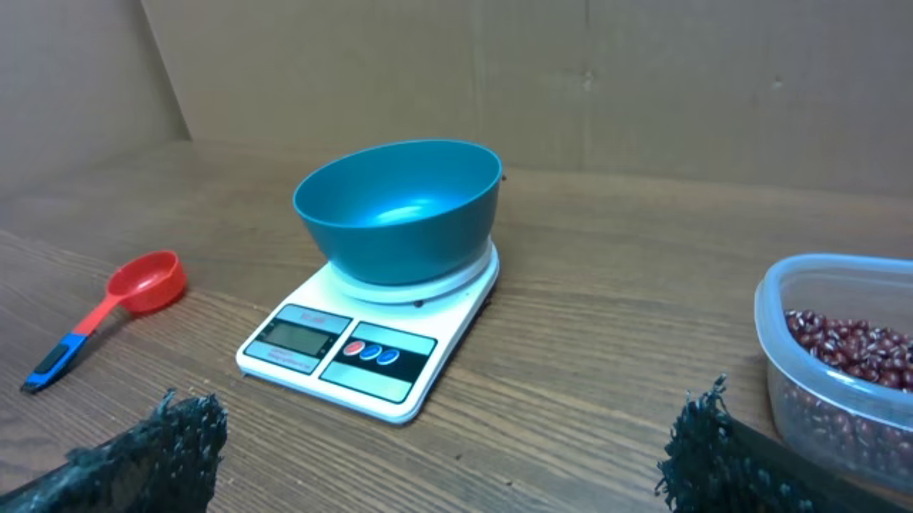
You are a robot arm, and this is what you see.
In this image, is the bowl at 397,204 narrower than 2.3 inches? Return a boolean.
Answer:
false
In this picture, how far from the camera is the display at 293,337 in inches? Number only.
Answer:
13.8
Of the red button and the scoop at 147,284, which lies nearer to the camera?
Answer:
red button
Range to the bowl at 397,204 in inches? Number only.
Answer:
17.9
